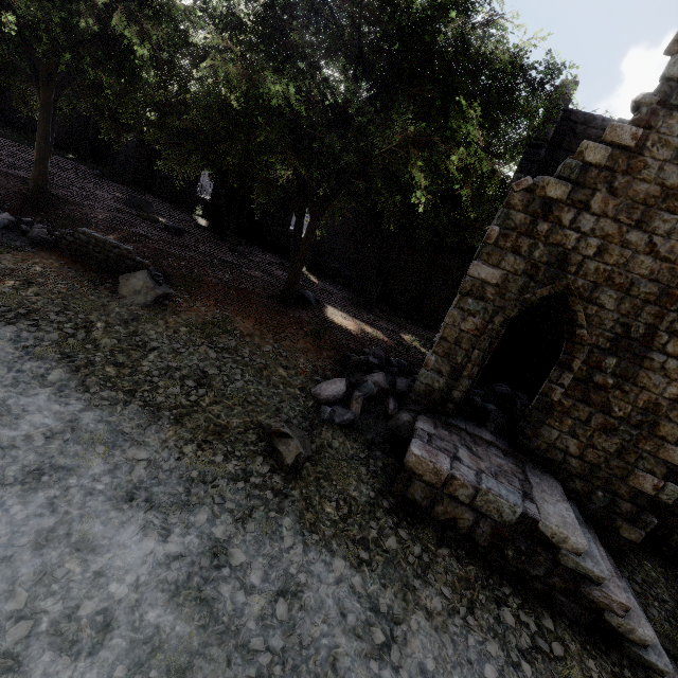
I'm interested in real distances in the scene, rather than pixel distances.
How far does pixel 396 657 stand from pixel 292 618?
1.62 m

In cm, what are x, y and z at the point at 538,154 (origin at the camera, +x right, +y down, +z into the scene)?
(605, -560, 1027)

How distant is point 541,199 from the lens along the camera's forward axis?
737cm

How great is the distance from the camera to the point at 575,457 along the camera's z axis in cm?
801

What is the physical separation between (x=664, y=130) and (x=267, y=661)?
11073mm

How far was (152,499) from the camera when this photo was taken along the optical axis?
553 cm

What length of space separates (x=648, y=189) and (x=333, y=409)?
8.06m

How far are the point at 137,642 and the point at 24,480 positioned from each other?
2.93 metres

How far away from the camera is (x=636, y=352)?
7266mm

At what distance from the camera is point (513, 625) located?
5.89 meters

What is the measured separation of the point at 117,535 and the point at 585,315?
963 centimetres

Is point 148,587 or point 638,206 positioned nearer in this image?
point 148,587

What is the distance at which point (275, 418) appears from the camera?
297 inches

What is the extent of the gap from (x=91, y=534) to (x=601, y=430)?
9.96m

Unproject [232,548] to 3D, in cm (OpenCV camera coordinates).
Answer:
(-167, 329, 533)

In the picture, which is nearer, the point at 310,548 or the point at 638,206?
the point at 310,548

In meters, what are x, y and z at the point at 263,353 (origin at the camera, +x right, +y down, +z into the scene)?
(-2.13, 0.40, 9.55)

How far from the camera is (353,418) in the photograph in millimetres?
8508

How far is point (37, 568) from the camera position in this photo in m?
4.35

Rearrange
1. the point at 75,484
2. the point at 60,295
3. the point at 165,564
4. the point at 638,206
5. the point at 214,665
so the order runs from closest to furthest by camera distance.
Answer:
1. the point at 214,665
2. the point at 165,564
3. the point at 75,484
4. the point at 638,206
5. the point at 60,295

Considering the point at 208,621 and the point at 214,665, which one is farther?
the point at 208,621

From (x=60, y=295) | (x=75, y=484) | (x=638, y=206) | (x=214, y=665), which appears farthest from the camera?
(x=60, y=295)

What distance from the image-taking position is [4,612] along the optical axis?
3.94 meters
